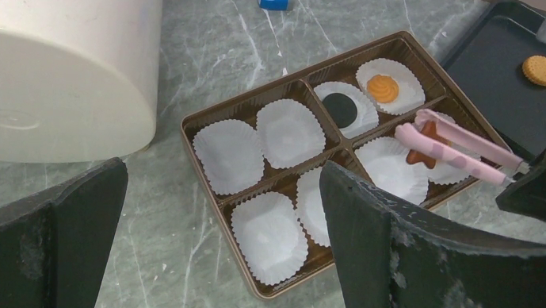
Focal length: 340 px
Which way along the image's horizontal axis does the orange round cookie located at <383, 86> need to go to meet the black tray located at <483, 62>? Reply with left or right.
Right.
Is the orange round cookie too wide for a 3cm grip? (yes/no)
Yes.
